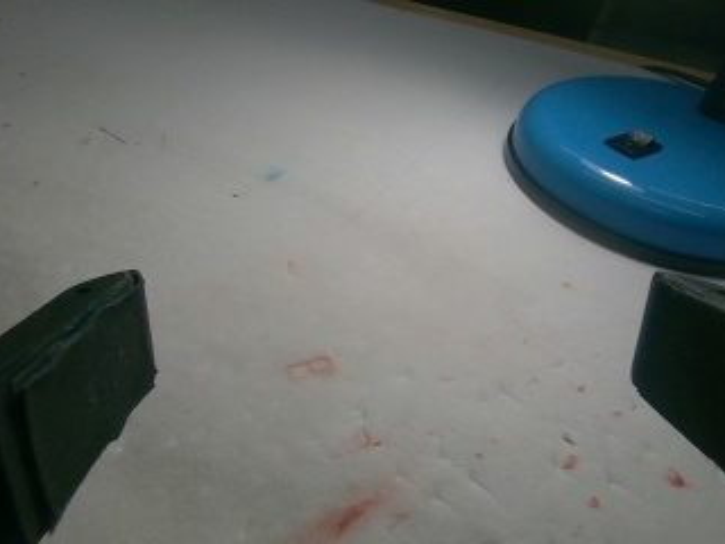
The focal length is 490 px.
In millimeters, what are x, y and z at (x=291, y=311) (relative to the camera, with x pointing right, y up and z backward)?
(-24, -13, -161)

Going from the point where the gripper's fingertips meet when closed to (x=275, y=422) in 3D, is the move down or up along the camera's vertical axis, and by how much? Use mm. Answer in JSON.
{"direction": "down", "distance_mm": 32}

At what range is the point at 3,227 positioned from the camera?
0.181 meters

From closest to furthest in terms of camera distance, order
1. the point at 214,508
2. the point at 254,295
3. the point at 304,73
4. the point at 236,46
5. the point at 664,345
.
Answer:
the point at 664,345 → the point at 214,508 → the point at 254,295 → the point at 304,73 → the point at 236,46

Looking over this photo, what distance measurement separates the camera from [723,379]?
7.2 centimetres

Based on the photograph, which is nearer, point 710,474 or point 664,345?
point 664,345

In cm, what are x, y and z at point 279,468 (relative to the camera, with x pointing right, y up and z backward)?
(-2.1, -4.9, -12.3)

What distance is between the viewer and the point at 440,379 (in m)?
0.146

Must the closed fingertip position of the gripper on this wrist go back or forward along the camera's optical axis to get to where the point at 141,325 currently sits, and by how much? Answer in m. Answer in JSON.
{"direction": "back", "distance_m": 0.030}

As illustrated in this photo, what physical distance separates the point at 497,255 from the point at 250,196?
0.104 m

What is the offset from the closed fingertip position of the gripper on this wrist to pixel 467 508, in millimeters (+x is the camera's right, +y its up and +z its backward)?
(20, -49, -7)

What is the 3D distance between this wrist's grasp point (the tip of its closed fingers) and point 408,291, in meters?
0.061

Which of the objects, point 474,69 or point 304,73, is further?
point 474,69

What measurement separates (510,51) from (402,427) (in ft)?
1.060

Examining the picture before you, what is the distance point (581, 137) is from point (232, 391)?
179 millimetres

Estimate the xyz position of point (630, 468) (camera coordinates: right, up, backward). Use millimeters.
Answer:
(71, -52, -130)

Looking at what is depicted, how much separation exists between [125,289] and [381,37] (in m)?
0.341

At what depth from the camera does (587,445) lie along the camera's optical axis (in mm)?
134

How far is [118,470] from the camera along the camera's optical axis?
0.390 feet

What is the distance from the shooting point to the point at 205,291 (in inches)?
6.49

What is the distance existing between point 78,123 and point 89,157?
0.036 metres

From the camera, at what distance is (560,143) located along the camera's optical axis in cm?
21.4

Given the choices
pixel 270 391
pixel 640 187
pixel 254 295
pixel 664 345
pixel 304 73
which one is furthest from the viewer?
pixel 304 73

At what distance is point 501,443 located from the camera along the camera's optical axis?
0.133 metres

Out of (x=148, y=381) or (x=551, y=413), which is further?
(x=551, y=413)

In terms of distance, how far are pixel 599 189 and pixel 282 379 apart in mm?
145

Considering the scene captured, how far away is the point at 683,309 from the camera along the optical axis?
78mm
